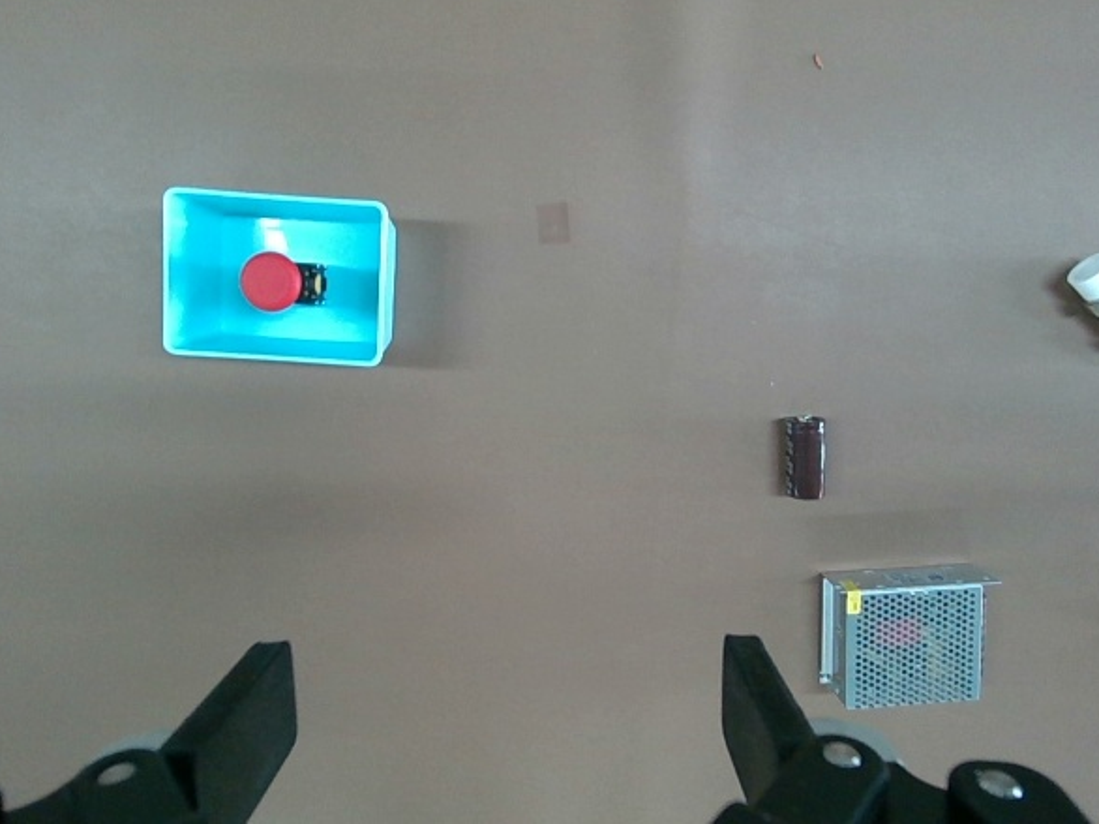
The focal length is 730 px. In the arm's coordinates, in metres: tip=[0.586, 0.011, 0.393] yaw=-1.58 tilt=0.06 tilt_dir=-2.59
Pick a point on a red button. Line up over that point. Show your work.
Red button: pixel (269, 282)
Spot straight below the gripper: (530, 392)
Gap right in the picture ≈ -0.167 m
Gap up in the picture ≈ 0.088 m
Picture right, in the arm's axes = (cos(yaw), sin(yaw)) = (cos(-1.58), sin(-1.58)) = (-0.009, -1.000)
Picture up, in the arm's axes = (-sin(yaw), cos(yaw)) = (1.000, -0.009)
Move = gap right × picture right + gap up × picture up = -0.167 × (-0.009, -1.000) + 0.088 × (1.000, -0.009) = (0.090, 0.166) m
New position = tip + move = (0.586, 0.011) + (0.090, 0.166) = (0.676, 0.177) m
Distance to move = √(0.090² + 0.166²) = 0.189 m
Already lined up (within 0.02 m)? 0.189 ≥ 0.02, so no
